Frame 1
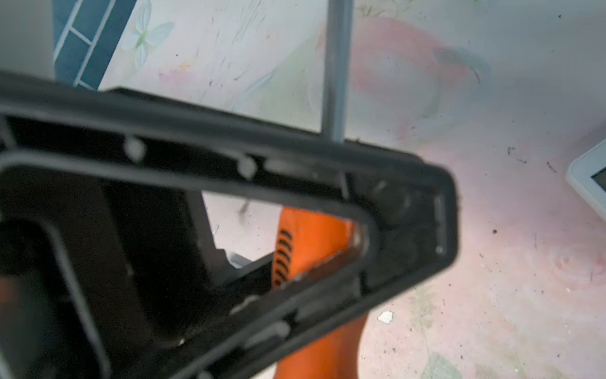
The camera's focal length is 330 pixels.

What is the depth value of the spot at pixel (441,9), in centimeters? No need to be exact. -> ~34 centimeters
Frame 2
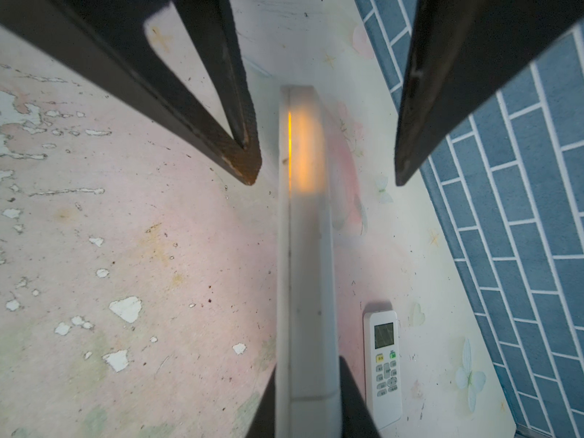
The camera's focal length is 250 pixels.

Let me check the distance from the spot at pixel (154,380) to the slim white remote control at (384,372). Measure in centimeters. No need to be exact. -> ~26 centimeters
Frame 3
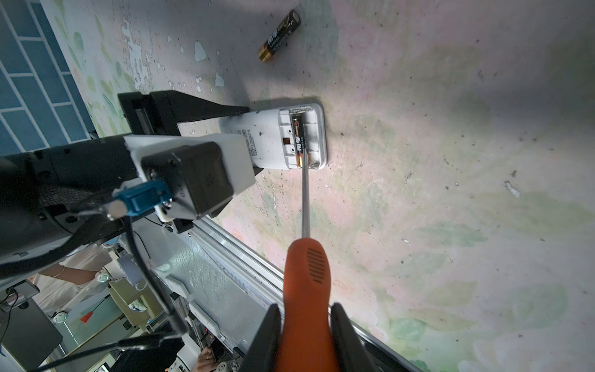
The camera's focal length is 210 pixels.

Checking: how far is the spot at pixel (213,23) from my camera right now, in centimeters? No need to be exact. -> ~20 centimeters
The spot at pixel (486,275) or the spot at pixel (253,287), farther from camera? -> the spot at pixel (253,287)
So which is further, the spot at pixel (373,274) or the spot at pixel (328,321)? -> the spot at pixel (373,274)
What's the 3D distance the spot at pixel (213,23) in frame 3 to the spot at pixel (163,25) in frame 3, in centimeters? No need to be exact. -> ~9 centimeters
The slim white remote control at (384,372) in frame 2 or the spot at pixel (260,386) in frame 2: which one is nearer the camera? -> the spot at pixel (260,386) in frame 2
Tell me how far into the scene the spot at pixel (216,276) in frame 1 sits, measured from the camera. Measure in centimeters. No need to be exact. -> ~9 centimeters
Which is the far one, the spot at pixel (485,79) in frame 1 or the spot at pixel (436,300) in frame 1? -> the spot at pixel (485,79) in frame 1
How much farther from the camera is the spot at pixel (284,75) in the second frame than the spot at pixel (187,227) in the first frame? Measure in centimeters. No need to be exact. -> 23 centimeters
